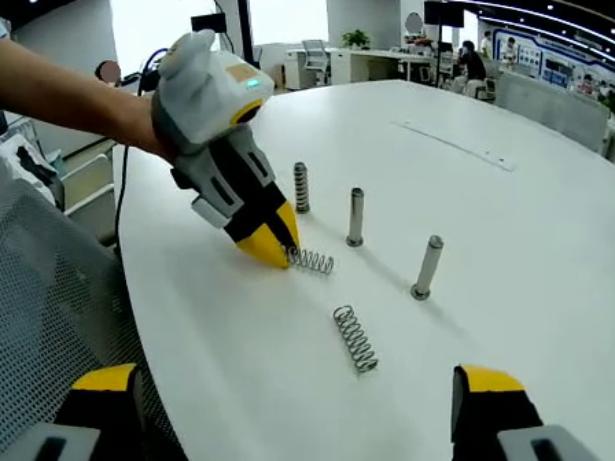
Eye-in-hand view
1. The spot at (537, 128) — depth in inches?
~26.8 inches.
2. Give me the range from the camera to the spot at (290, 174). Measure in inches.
~16.2 inches.
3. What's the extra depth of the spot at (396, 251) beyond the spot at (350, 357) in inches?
~3.3 inches.
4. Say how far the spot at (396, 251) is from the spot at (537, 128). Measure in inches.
~33.9 inches.
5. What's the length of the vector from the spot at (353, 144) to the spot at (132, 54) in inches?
~174.4 inches.
